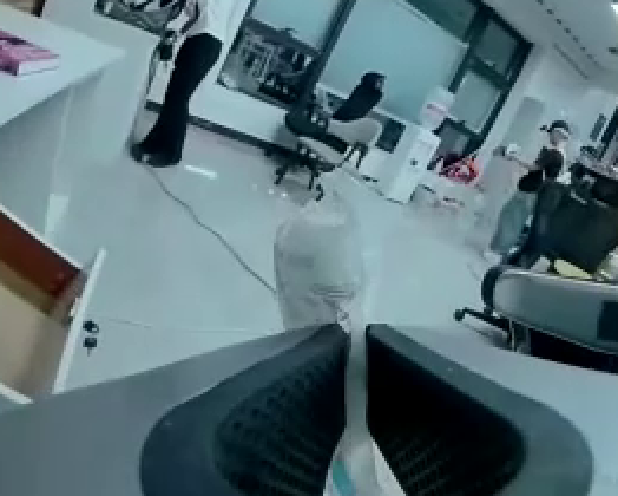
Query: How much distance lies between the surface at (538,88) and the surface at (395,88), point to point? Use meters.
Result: 2.012
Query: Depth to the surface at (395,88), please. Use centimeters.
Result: 383.4
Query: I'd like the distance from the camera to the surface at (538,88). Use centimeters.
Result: 374.8
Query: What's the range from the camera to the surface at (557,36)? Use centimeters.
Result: 342.5
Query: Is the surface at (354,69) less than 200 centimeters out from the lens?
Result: no
